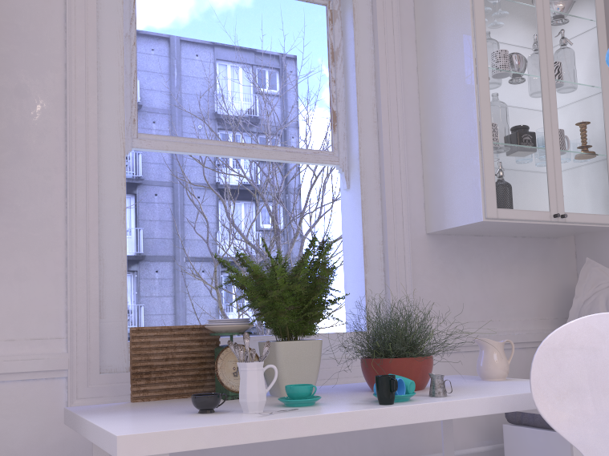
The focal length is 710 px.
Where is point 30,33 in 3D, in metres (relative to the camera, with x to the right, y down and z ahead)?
(-0.96, -0.68, 2.56)

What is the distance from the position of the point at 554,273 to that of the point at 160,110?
2.07m

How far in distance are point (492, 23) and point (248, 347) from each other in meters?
1.90

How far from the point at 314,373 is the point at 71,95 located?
1314 millimetres

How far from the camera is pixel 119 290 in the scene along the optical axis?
102 inches

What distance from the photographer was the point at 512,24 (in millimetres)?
3085

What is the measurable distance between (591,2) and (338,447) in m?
2.34

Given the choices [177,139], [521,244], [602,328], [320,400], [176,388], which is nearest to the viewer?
[602,328]

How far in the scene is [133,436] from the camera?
1529mm

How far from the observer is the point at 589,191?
3165 millimetres

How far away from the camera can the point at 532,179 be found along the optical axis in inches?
119

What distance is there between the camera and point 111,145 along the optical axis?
105 inches

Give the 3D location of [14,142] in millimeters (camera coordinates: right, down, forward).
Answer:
(-995, -293, 2478)

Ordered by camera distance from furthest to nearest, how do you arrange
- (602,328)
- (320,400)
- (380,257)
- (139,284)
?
(139,284) → (380,257) → (320,400) → (602,328)

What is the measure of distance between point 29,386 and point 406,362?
4.13 ft

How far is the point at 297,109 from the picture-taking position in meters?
3.17

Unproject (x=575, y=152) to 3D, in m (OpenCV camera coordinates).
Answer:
(1.21, -0.34, 3.16)

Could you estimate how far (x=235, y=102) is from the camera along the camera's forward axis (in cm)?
304

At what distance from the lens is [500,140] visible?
9.73ft

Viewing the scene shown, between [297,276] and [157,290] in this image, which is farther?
[157,290]

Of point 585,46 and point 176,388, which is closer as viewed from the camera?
point 176,388

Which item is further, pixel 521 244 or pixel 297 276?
pixel 521 244

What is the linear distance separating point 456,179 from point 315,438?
1.23 metres
